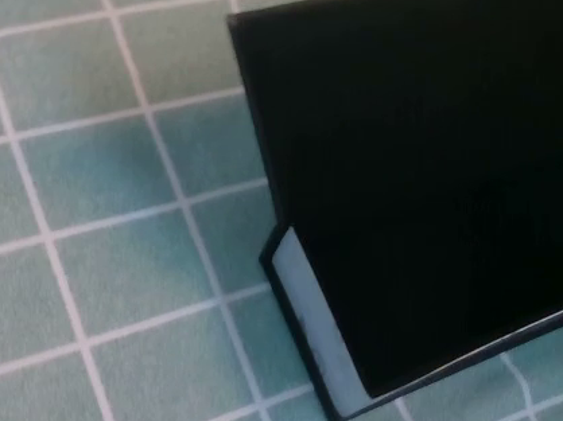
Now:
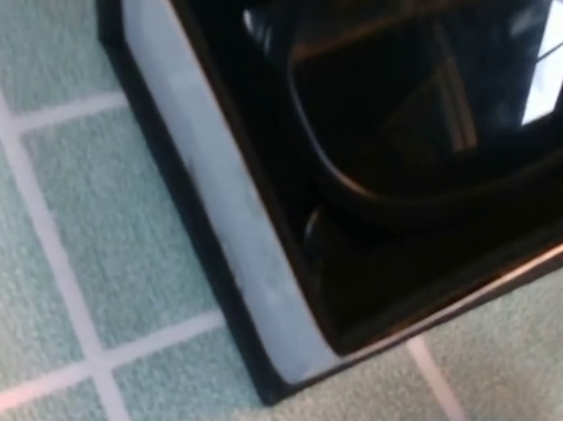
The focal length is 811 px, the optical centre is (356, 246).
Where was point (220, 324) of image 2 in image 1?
[311, 389]
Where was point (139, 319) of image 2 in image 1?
[277, 386]
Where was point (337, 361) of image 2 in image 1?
[368, 403]
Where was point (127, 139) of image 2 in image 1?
[271, 305]
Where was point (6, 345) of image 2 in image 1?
[223, 395]
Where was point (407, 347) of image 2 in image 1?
[395, 403]
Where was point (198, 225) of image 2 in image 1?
[303, 345]
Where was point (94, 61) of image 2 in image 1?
[256, 269]
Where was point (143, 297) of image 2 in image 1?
[279, 377]
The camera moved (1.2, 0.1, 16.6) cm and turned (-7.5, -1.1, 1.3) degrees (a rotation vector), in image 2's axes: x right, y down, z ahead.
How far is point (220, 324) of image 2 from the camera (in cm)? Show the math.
Match in image 1: (311, 389)
Lens distortion: small
Without the rotation = (311, 389) rotated by (7.5, 1.1, -1.3) degrees = (329, 282)
Shift in x = 329 − 220 = 109 px
Pixels from centre = 329 − 356 = -27 px
Depth = (focal length × move right − pixels from centre × move ahead) ÷ shift = (811 × 1.2 − (-27) × 16.6) ÷ 109 = (973.2 − (-448.2)) ÷ 109 = 1421.4 ÷ 109 = 13.0 cm
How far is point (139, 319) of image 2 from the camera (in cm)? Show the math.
Match in image 1: (277, 386)
Lens distortion: small
Without the rotation = (277, 386) rotated by (7.5, 1.1, -1.3) degrees = (296, 280)
Shift in x = 296 − 139 = 157 px
Pixels from centre = 296 − 356 = -60 px
Depth = (focal length × move right − pixels from centre × move ahead) ÷ shift = (811 × 1.2 − (-60) × 16.6) ÷ 157 = (973.2 − (-996)) ÷ 157 = 1969.2 ÷ 157 = 12.5 cm
